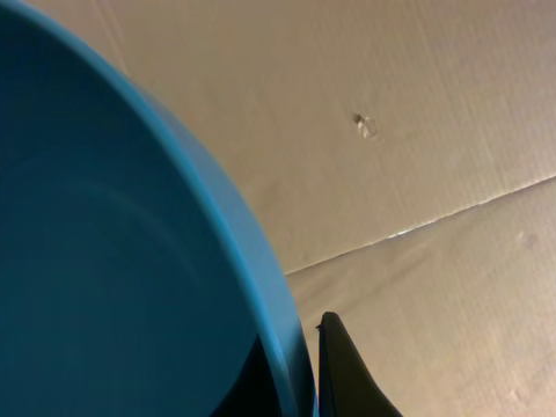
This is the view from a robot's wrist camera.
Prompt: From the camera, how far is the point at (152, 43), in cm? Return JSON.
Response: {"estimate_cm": 36.3}

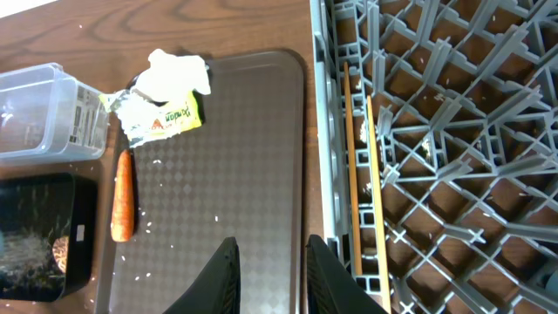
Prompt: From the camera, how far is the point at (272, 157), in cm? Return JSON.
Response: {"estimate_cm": 36.6}

